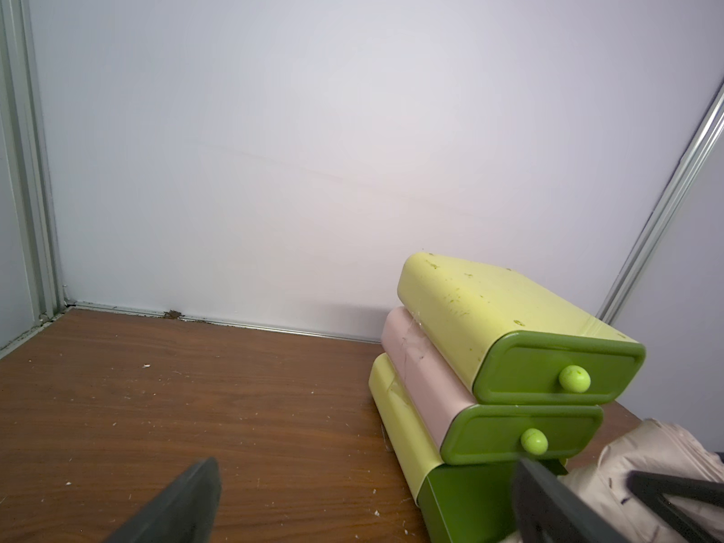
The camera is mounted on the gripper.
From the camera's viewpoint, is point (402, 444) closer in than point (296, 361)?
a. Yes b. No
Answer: a. Yes
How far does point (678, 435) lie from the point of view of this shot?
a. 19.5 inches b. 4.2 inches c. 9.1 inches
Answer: c. 9.1 inches
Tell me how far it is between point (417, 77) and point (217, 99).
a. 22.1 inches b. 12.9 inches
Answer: b. 12.9 inches
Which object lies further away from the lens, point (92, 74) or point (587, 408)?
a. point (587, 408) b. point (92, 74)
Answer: b. point (92, 74)
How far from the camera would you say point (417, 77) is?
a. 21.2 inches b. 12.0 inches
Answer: a. 21.2 inches
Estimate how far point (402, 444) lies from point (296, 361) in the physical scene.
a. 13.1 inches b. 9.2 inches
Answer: b. 9.2 inches
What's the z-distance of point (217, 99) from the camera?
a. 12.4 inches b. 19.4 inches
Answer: b. 19.4 inches
